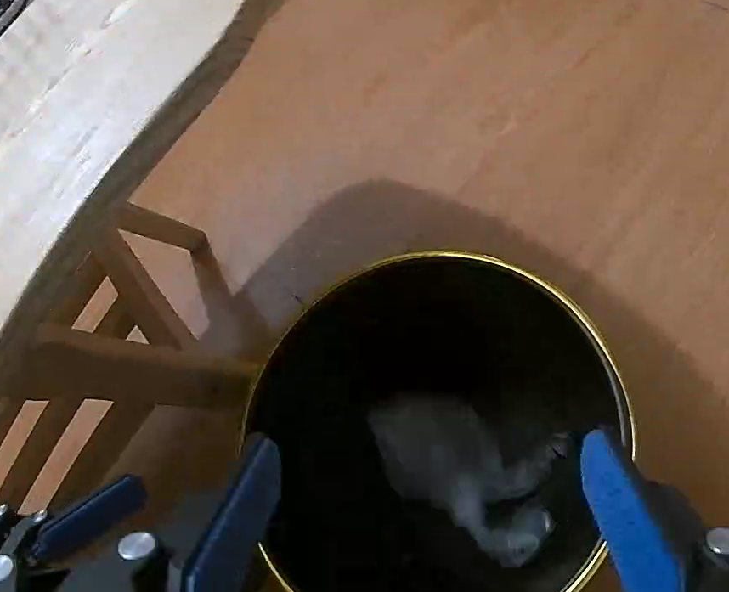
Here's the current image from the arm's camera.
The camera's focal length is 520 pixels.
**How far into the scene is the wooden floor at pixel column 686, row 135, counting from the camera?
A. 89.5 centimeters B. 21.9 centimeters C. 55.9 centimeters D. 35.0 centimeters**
C.

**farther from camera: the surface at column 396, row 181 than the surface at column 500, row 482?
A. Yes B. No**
A.

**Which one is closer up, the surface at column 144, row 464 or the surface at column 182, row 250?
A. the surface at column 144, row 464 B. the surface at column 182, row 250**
A.

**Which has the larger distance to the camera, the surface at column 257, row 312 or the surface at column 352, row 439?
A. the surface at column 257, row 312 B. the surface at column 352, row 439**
A.

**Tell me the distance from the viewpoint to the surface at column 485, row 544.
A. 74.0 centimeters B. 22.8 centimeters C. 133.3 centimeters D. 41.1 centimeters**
D.

